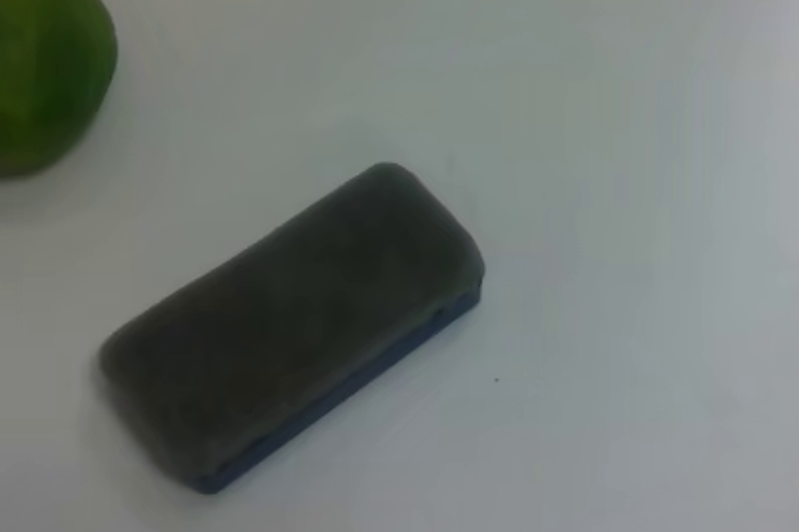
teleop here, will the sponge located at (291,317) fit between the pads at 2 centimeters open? no
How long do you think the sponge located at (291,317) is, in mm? approx. 97 millimeters
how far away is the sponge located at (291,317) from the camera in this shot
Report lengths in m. approx. 0.306 meters
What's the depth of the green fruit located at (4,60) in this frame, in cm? approx. 31.0 centimeters
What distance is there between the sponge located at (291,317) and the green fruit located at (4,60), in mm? approx. 98 millimeters
